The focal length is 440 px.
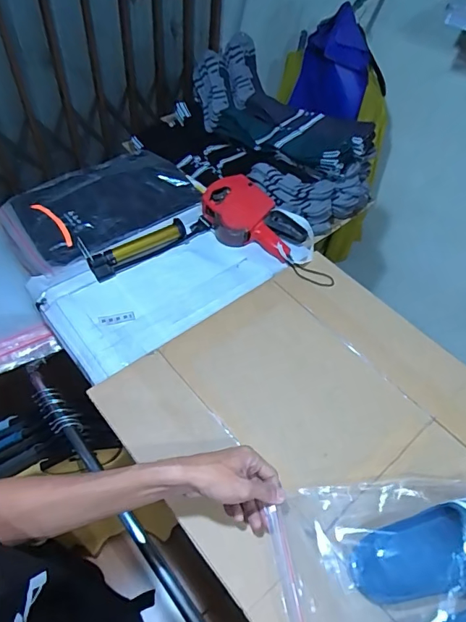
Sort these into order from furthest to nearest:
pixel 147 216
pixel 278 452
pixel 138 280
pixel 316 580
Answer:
1. pixel 147 216
2. pixel 138 280
3. pixel 278 452
4. pixel 316 580

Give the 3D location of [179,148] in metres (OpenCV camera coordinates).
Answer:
(-0.149, -0.446, 1.231)

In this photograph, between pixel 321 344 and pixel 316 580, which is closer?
pixel 316 580

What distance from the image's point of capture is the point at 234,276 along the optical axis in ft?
2.718

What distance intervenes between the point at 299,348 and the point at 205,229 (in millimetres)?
331

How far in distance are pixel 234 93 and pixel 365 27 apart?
0.593 meters

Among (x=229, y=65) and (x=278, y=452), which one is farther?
(x=229, y=65)

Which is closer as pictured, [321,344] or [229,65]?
[321,344]

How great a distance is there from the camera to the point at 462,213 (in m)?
1.624

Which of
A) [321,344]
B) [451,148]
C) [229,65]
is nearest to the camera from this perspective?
[321,344]

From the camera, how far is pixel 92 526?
53.73 inches

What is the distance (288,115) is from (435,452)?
92.5cm

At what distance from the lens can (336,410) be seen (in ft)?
2.118

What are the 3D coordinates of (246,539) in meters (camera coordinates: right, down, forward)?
(0.016, 0.285, 0.541)

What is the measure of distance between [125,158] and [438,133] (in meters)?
1.125

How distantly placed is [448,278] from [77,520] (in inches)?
65.16

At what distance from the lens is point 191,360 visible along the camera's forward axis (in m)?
0.687

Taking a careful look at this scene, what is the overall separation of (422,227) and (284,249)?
1.078 m

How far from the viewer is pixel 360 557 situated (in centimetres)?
51.7

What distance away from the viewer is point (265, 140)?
1.134 metres

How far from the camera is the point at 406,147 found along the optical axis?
1641mm

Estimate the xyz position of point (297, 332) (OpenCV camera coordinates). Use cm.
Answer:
(10.5, 3.6, 72.6)

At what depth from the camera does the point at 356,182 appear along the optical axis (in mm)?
1083
